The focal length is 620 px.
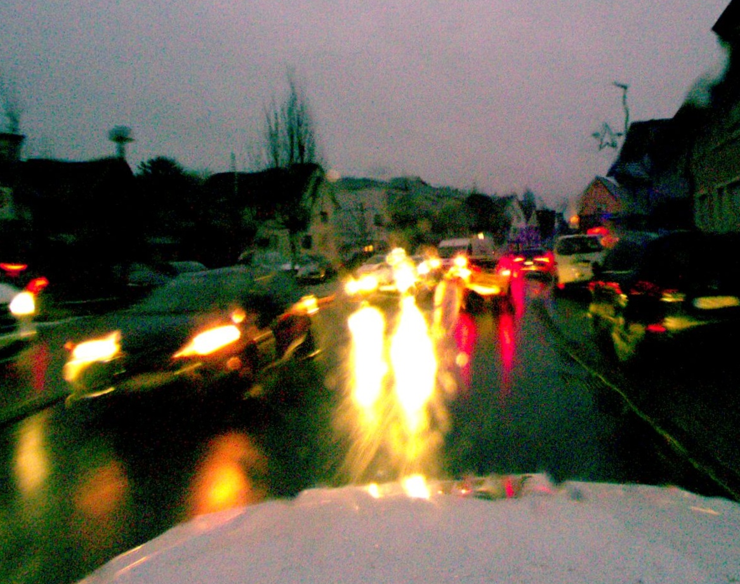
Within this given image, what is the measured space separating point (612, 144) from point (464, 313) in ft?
40.6

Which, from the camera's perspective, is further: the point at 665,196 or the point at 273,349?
the point at 665,196

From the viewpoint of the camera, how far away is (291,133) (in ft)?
72.6

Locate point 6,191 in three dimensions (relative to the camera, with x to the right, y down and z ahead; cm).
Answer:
(-931, -269, 1806)

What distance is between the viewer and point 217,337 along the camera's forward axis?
702cm

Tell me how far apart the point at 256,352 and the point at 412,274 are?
13.1 meters

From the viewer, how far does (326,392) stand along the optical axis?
7.14 metres

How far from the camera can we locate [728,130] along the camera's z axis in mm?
18759

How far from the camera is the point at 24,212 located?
716 inches

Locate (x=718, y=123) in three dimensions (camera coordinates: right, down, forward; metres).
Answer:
(12.52, -5.93, 19.91)

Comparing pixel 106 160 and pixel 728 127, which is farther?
pixel 106 160

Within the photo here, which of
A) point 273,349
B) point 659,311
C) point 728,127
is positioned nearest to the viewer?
point 659,311

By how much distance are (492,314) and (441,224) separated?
62.5m

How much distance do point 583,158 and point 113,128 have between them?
2438 cm

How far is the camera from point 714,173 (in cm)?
2031

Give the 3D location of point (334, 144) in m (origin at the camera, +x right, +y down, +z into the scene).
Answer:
(-1.10, -5.42, 23.10)

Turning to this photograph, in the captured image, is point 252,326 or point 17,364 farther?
point 17,364

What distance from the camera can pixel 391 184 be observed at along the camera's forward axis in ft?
237

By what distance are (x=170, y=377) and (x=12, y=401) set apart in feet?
7.75

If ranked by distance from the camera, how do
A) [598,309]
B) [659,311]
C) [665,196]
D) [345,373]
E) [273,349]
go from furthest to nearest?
1. [665,196]
2. [598,309]
3. [345,373]
4. [273,349]
5. [659,311]

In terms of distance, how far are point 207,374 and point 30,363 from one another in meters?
3.51

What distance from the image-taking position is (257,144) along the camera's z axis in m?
22.2

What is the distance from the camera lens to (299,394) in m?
7.26
